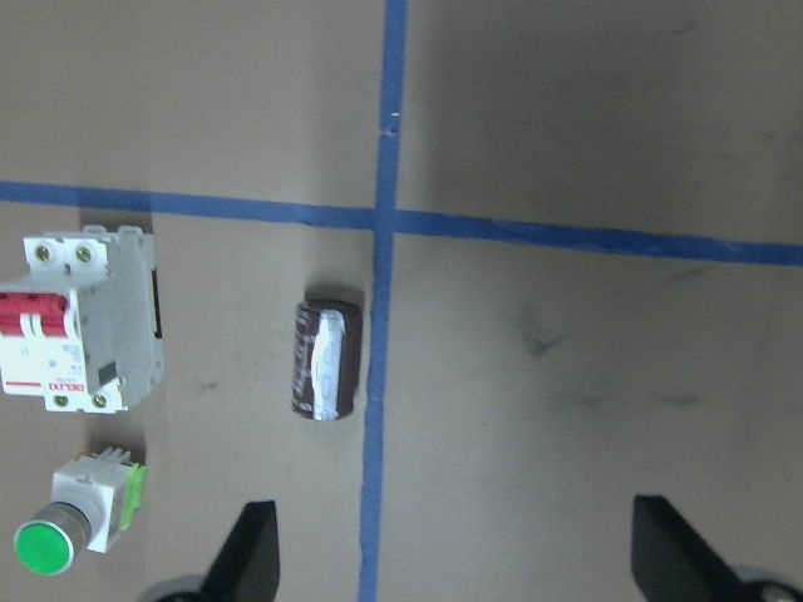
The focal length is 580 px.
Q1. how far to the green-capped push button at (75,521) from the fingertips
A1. Approximately 20.2 centimetres.

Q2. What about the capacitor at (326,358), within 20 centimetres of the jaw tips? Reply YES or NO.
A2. YES

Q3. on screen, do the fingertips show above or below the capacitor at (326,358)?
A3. Below.

